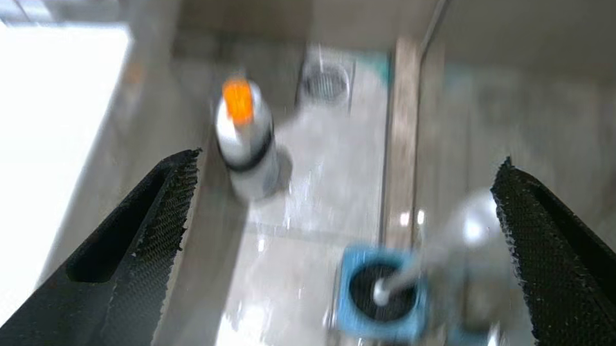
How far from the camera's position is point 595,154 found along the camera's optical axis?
2.351ft

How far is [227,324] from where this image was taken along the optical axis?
60.9 cm

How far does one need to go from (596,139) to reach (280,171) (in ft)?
1.818

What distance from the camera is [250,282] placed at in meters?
0.632

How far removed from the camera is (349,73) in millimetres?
777

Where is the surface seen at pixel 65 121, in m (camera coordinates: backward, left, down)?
(-0.277, 0.162, -0.035)

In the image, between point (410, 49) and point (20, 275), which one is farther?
point (410, 49)

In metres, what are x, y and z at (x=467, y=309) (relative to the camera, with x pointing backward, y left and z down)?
(-0.367, -0.143, 0.123)

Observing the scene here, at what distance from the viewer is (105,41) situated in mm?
298

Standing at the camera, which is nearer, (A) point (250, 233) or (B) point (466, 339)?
(B) point (466, 339)

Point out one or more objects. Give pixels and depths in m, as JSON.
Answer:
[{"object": "orange cap", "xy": [239, 101], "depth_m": 0.440}]

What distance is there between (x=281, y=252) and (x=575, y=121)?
0.565 meters

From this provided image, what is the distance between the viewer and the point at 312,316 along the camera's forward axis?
619mm

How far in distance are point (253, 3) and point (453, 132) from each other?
40.1 centimetres

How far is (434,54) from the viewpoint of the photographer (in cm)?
69.9

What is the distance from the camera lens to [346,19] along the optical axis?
714 millimetres

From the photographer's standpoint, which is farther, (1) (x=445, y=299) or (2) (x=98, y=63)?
(1) (x=445, y=299)

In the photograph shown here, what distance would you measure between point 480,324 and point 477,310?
0.055 feet
